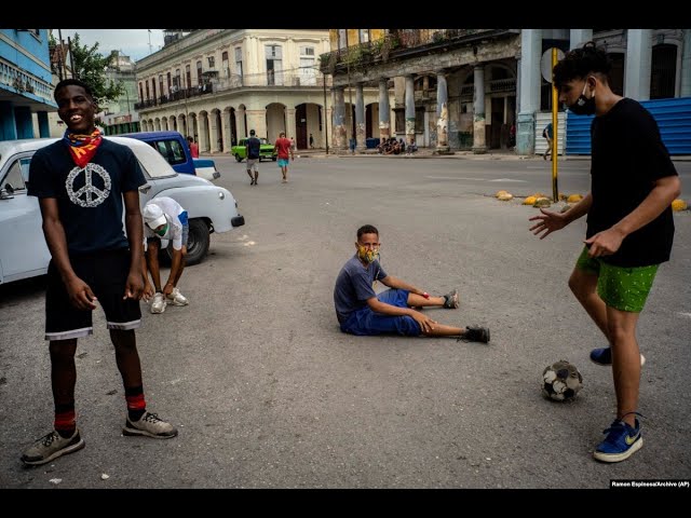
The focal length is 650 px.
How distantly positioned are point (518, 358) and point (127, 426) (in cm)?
267

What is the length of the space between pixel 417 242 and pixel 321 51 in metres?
54.4

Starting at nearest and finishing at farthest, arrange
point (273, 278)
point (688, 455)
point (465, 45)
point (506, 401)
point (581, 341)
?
1. point (688, 455)
2. point (506, 401)
3. point (581, 341)
4. point (273, 278)
5. point (465, 45)

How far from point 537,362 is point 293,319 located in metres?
2.25

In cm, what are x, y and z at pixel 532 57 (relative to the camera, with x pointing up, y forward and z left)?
(949, 3056, -883)

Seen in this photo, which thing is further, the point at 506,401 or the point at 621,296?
the point at 506,401

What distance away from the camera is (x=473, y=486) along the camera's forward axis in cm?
301

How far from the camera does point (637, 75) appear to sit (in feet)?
86.7

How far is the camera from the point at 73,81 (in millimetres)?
3410

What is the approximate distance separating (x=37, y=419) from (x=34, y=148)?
4274 mm

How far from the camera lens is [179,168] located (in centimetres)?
1296

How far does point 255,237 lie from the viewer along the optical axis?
10531 mm

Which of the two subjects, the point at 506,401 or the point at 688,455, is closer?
the point at 688,455

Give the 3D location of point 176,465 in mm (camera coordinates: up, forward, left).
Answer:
(-1052, 3299, 859)

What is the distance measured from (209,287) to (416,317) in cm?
301

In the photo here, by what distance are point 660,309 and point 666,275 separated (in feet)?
4.45

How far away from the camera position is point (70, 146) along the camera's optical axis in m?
3.34

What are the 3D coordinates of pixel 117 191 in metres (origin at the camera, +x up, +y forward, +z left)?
(0.36, 3.46, 1.22)

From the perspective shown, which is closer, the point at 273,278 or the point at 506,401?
the point at 506,401

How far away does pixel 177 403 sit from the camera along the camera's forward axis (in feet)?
13.4

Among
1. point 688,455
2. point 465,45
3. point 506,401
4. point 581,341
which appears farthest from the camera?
point 465,45

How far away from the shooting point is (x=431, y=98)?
43.0m

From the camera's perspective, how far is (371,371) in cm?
451
